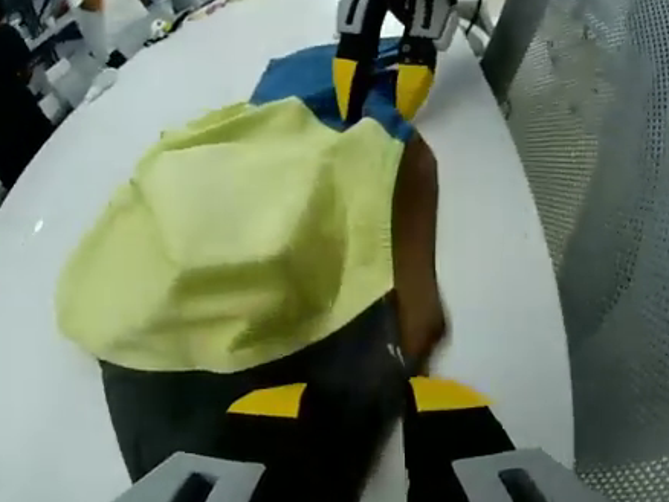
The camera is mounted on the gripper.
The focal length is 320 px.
Compare the depth of point [248, 412] and point [210, 37]; which is closer to the camera?
Answer: point [248, 412]
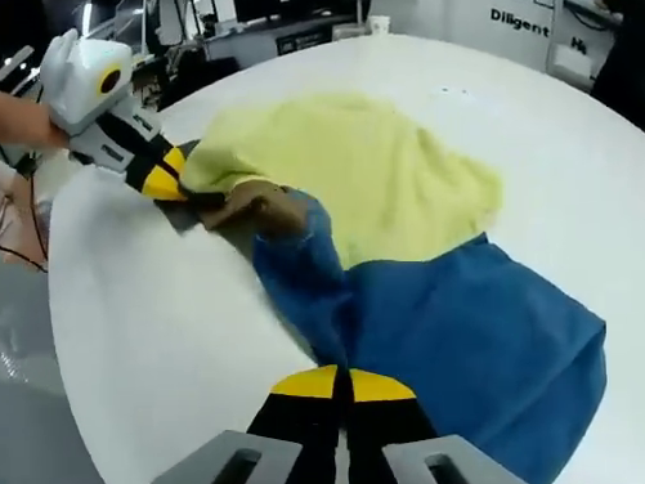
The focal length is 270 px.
Compare the depth of point [541, 162] and point [321, 59]; which is closer to the camera?
Answer: point [541, 162]
